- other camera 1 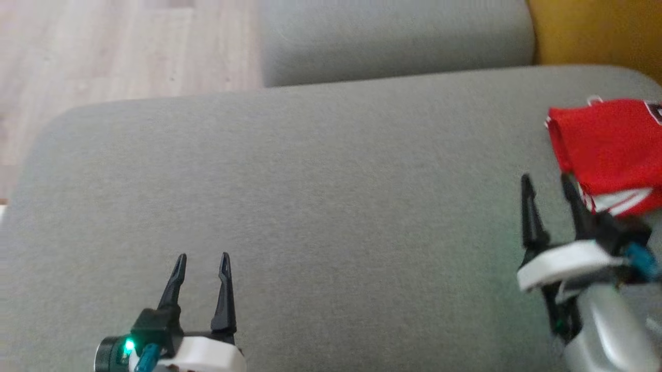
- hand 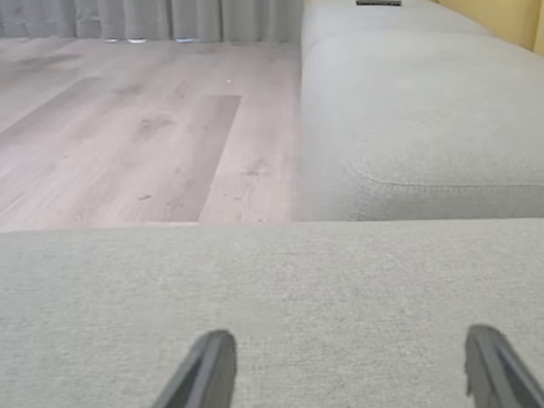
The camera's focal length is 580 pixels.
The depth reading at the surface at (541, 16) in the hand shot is 5.2 feet.
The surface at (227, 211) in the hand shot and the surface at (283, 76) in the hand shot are 5.2 feet apart.
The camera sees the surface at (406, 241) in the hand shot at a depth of 1.4 feet.
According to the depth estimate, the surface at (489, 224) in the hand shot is 1.5 feet from the camera.
